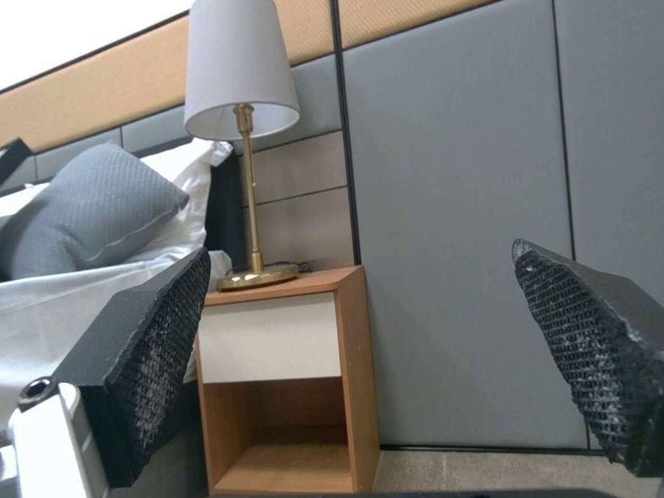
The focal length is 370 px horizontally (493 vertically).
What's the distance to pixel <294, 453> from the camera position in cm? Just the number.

102.9

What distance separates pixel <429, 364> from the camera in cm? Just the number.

107.8

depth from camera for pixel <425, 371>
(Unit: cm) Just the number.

108.4

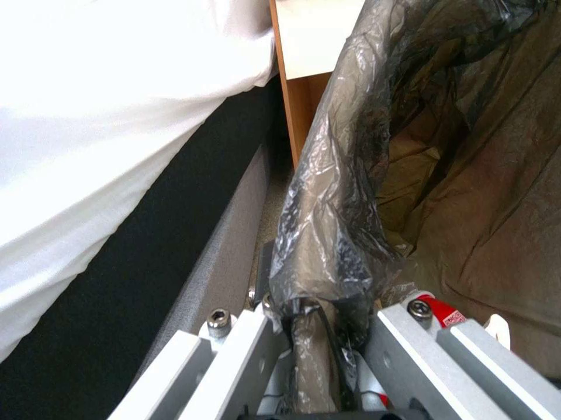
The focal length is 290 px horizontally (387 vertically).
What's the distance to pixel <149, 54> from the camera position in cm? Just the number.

29.9

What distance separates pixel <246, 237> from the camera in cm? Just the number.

52.0

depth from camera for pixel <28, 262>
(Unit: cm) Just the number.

18.7

